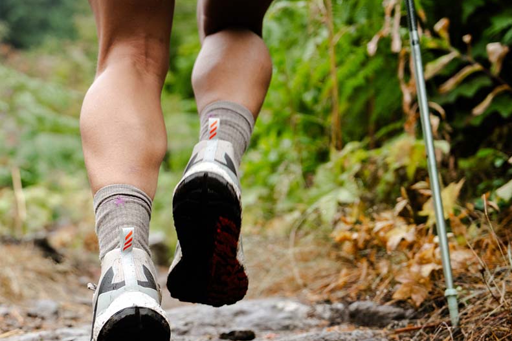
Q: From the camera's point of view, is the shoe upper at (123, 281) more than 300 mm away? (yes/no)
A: yes
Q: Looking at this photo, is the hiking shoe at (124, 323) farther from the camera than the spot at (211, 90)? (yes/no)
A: no
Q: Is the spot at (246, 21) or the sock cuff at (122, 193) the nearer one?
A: the sock cuff at (122, 193)
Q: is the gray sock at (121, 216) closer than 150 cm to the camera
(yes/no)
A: yes
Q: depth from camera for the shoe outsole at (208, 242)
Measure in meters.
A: 0.735 m
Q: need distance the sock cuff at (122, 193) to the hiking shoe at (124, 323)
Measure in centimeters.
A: 18.0 cm
